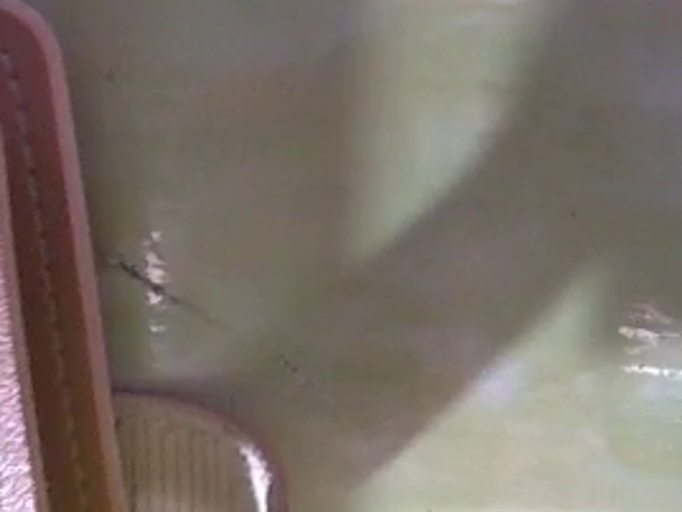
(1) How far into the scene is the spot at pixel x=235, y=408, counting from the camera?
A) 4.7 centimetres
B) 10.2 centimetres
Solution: B
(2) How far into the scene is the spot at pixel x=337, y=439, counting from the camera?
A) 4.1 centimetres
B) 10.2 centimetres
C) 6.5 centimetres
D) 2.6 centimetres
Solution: B
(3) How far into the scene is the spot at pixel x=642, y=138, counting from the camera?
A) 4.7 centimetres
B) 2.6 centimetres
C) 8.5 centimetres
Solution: C
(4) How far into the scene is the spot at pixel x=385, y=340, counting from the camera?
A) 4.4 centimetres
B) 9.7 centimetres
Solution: B
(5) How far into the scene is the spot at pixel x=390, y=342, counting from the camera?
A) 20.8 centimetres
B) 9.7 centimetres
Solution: B
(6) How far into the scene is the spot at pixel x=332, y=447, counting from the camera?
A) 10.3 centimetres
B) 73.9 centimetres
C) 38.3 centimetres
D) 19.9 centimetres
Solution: A
